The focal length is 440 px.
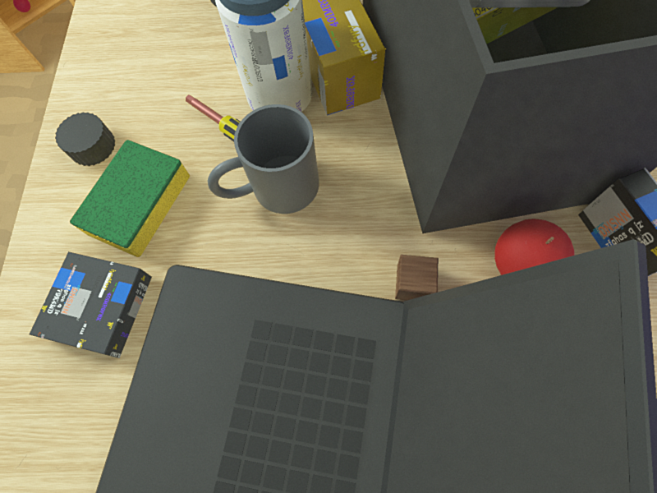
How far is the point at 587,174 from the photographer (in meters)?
0.377

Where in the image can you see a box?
(627, 214)

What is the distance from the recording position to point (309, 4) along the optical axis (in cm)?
45.7

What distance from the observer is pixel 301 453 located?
0.362 metres

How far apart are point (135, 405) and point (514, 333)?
31.3cm

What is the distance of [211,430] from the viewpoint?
372 mm

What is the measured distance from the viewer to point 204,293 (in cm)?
41.5

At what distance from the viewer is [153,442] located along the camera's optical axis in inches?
14.60

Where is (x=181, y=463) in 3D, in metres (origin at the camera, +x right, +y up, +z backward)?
(-0.120, -0.178, -0.364)

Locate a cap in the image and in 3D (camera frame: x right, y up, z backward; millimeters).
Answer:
[84, 139], at (-256, 113, -466)

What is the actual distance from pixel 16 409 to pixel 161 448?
144mm

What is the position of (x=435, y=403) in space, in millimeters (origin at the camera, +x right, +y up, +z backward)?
(77, -114, -320)

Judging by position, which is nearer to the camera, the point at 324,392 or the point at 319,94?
the point at 324,392

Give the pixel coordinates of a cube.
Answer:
(415, 277)

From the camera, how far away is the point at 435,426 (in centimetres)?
31.3

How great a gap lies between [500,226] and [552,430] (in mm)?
246

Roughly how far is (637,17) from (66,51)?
611 mm

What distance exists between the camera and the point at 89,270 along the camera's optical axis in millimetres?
411

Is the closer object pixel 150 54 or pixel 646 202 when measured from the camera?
pixel 646 202
